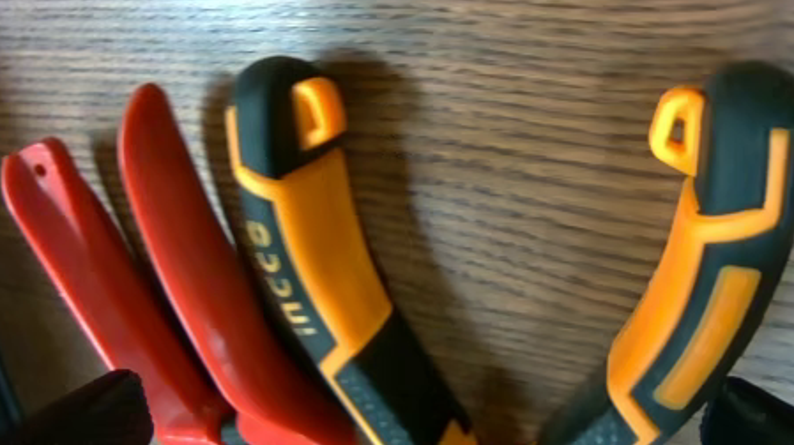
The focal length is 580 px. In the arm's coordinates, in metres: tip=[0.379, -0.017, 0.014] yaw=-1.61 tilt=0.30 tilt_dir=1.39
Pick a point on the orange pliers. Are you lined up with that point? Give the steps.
Orange pliers: at (345, 316)
Where the gripper would land: (464, 317)
Offset right in the image ≈ -0.016 m
Offset up in the image ≈ 0.010 m
Image right, in the arm's axes = (cos(yaw), sin(yaw)) = (cos(-1.61), sin(-1.61)) = (-0.039, -0.999)
Image up, in the arm's axes = (-sin(yaw), cos(yaw)) = (0.999, -0.039)
Move = offset right × image right + offset up × image up = -0.016 × (-0.039, -0.999) + 0.010 × (0.999, -0.039) = (0.011, 0.016) m
New position = tip + move = (0.379, -0.017) + (0.011, 0.016) = (0.390, -0.001) m
Distance to move = √(0.011² + 0.016²) = 0.019 m
Lined up (within 0.02 m)? 0.019 < 0.02, so yes
